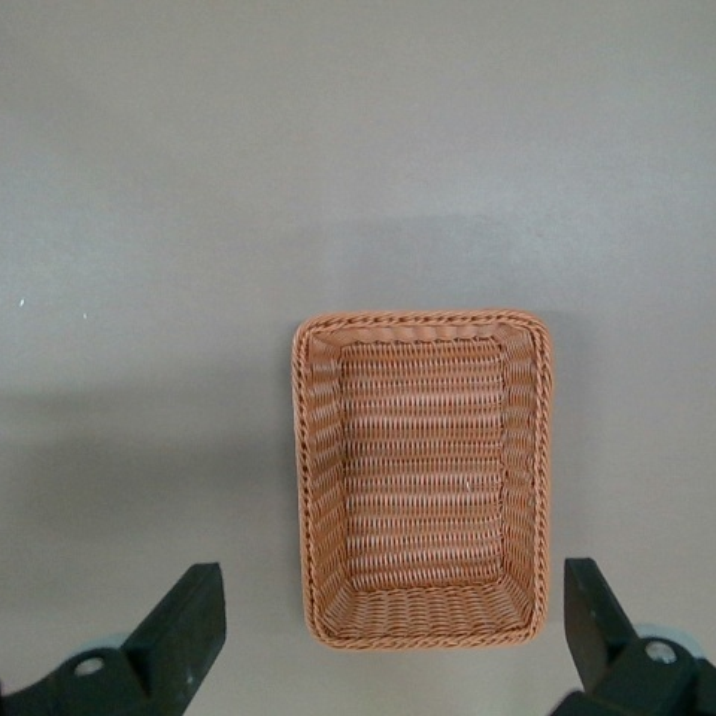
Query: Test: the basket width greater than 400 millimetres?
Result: nope
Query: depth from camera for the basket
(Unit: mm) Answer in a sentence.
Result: The estimated depth of the basket from the camera is 603 millimetres.
